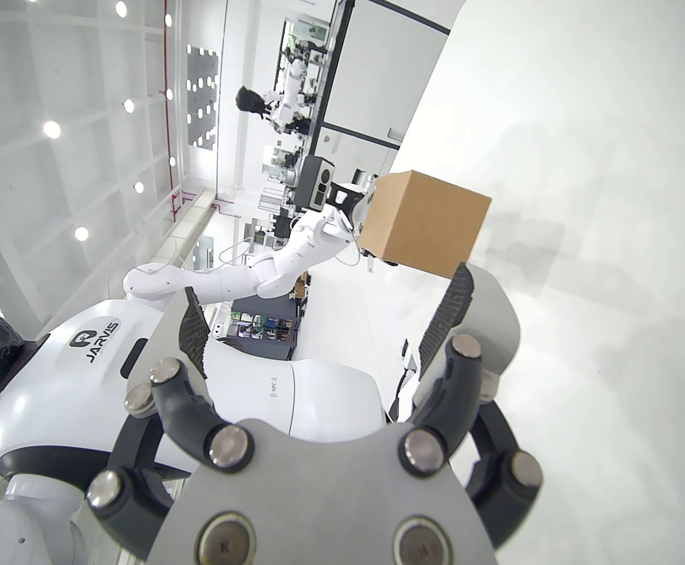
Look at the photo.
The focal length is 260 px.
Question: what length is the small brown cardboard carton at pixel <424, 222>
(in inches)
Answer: About 4.6 inches

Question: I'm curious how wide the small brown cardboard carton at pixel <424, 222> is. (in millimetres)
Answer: About 80 millimetres

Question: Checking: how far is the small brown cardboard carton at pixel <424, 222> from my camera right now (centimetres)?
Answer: About 22.6 centimetres

